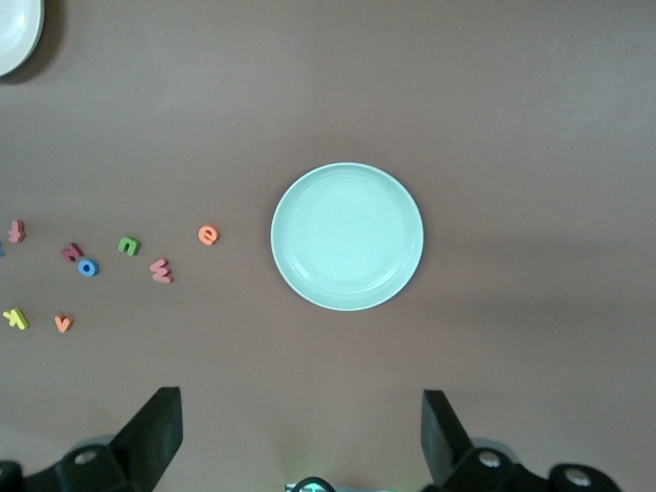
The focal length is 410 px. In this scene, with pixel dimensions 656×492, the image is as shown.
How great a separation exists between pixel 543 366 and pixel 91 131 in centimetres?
71.0

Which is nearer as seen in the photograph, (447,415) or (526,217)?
(447,415)

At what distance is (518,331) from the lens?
0.570 m

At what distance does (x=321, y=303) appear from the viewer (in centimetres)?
56.7

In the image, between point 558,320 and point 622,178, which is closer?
point 622,178

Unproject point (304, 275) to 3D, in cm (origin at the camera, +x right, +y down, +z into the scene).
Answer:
(-3.3, 4.1, 57.0)

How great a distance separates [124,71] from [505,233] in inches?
21.26

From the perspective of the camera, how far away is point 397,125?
51.7cm

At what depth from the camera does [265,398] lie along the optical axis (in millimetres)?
635

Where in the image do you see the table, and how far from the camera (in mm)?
(301, 402), 631 mm

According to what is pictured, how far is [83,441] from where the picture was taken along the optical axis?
690 millimetres

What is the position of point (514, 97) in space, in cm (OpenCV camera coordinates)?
(22.8, -18.1, 49.6)

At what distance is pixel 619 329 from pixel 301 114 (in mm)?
523

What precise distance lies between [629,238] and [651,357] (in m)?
0.180

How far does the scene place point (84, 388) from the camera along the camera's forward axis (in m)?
0.662

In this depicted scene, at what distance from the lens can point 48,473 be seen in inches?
4.14

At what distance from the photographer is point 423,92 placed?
504 millimetres

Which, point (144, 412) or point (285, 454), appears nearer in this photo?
point (144, 412)
